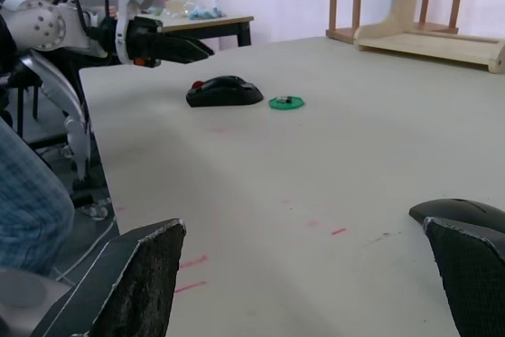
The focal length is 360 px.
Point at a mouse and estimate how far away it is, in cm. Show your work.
Location: (226, 89)
Endpoints: (188, 92), (258, 89)
Apparent size = √((258 − 188)² + (92 − 89)²) = 70 px
Physical size ≈ 10.1 cm
Distance = focal length × physical size ÷ apparent size = 360 × 10.1 ÷ 70 = 51.9 cm
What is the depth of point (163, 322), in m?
0.083
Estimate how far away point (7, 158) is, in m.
0.480
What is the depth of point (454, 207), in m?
0.230
